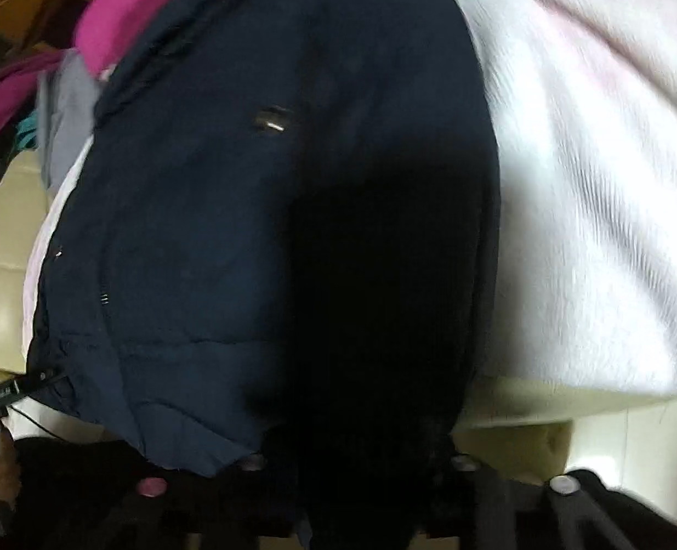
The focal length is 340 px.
Is it the spot at x=482, y=209 or the spot at x=178, y=162 that's closer to the camera?
=> From the camera's viewpoint, the closer of the spot at x=482, y=209 and the spot at x=178, y=162 is the spot at x=482, y=209.
Need depth of the spot at x=580, y=185 from the camera.
=> The spot at x=580, y=185 lies at roughly 7.8 cm from the camera.
Does the spot at x=404, y=187 lie farther from the camera than the spot at x=234, y=53? Answer yes or no.
=> No
How much distance lies between the spot at x=356, y=291 and the spot at x=482, y=209, point to point?
=> In the real scene, the spot at x=356, y=291 and the spot at x=482, y=209 are separated by 4.1 cm, point to point.
From this vantage point, how far off is the spot at x=467, y=350?
=> From where the picture was taken, the spot at x=467, y=350 is about 8.6 cm away.
what depth is the spot at x=356, y=291 at
=> The estimated depth of the spot at x=356, y=291 from the camera is 9.1 cm.
